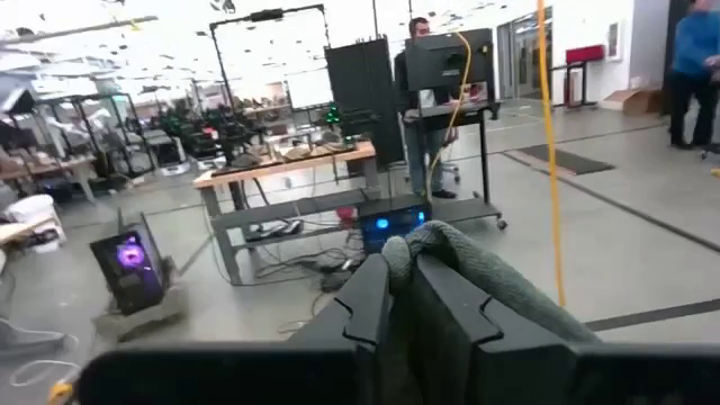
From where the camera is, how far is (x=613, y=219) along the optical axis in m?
2.691

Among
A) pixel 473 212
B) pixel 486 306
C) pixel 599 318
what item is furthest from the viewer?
pixel 473 212

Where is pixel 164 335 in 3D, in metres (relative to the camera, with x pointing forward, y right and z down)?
(2.131, -1.158, 0.773)

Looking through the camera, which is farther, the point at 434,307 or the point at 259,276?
the point at 259,276

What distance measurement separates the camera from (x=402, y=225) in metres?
2.312

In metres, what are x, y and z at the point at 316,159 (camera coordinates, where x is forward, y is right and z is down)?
(2.326, -0.283, -0.291)

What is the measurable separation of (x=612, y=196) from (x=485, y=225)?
118.6 cm

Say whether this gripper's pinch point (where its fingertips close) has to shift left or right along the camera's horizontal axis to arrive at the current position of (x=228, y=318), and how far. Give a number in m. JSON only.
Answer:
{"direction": "left", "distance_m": 0.814}

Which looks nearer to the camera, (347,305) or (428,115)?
(347,305)

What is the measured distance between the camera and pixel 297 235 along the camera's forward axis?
2672 mm

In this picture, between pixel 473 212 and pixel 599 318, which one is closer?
pixel 599 318

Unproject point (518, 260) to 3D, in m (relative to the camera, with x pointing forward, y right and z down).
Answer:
(2.315, 1.001, 0.355)

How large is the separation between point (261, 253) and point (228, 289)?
1.606ft

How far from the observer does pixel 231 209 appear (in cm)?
268.2

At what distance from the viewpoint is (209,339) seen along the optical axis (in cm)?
204.4

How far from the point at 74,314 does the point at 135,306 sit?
0.654 metres

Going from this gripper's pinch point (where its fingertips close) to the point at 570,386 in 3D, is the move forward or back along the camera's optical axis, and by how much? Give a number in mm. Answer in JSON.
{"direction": "back", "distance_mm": 72}

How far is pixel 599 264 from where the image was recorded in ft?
7.191

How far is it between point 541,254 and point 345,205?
4.314 ft

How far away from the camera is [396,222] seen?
7.562 ft

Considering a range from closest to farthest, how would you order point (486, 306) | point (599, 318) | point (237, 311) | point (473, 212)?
1. point (486, 306)
2. point (599, 318)
3. point (237, 311)
4. point (473, 212)

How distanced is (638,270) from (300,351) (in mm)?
2630

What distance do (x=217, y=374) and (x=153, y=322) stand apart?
2.676m

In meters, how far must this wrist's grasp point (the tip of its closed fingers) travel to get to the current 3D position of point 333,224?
2.615

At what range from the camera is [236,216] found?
97.14 inches

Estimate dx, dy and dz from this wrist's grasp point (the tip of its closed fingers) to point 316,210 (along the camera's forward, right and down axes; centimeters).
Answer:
(238.6, -31.4, 2.3)

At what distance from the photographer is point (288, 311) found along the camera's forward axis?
7.212 feet
